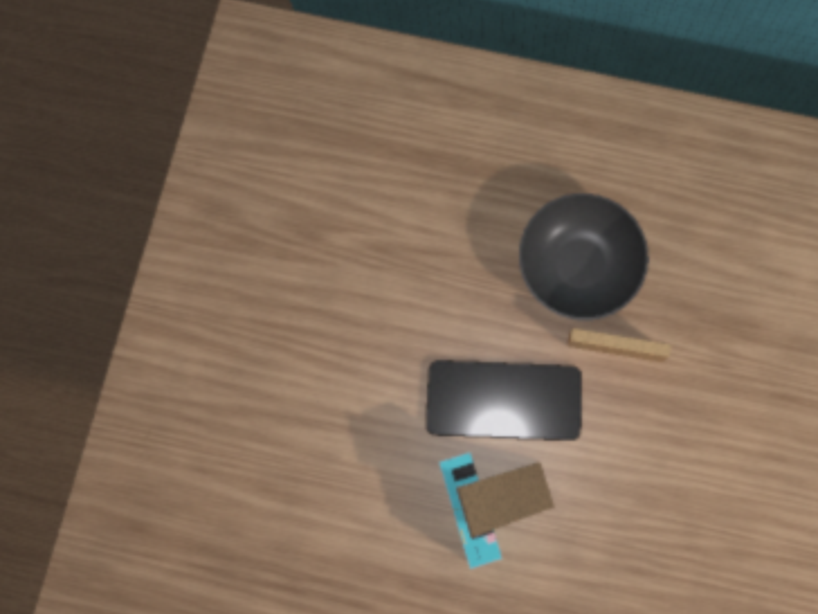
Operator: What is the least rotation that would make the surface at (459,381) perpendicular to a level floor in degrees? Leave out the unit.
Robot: 90
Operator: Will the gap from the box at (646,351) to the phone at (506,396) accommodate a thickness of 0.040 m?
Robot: no
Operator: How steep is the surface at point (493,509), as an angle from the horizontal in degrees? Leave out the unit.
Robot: 46
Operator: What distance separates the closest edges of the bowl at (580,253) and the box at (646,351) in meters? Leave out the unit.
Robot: 0.009
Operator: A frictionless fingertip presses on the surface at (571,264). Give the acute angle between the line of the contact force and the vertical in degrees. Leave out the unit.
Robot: 0
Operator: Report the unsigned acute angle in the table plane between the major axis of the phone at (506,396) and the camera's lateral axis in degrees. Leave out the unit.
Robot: 3
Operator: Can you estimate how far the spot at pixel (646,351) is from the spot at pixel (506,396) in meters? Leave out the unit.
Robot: 0.150
